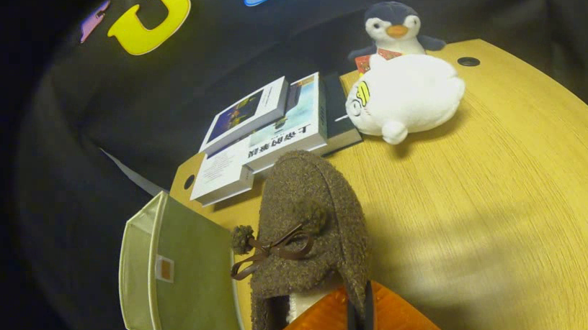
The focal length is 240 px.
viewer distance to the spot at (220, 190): 0.449 m
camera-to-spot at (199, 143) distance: 0.896 m
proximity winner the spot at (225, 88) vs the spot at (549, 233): the spot at (549, 233)
